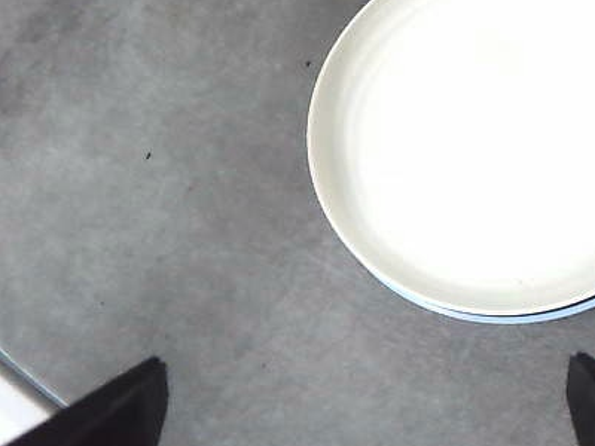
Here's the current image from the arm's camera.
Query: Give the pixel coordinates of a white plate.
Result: x=512, y=122
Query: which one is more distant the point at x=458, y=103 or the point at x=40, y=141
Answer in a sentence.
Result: Of the point at x=458, y=103 and the point at x=40, y=141, the one sitting further away is the point at x=40, y=141.
